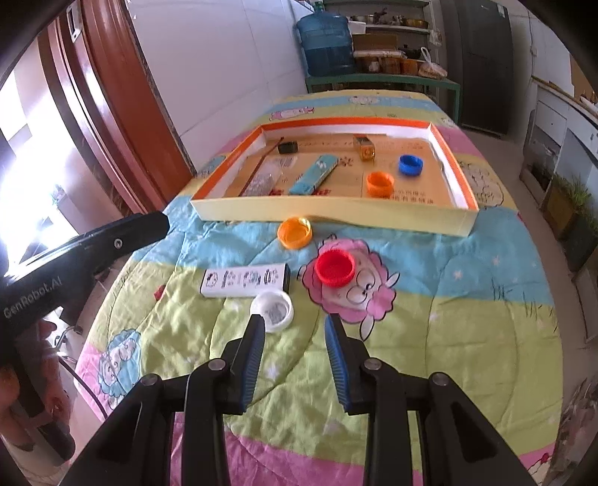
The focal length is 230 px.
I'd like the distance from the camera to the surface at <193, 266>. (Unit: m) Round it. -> 0.22 m
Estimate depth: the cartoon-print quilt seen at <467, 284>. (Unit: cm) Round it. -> 15 cm
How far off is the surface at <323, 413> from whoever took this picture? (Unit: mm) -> 118 mm
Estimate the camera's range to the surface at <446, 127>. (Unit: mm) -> 328 mm
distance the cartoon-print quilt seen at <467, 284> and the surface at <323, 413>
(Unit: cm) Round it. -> 14 cm
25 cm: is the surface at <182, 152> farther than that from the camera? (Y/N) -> Y
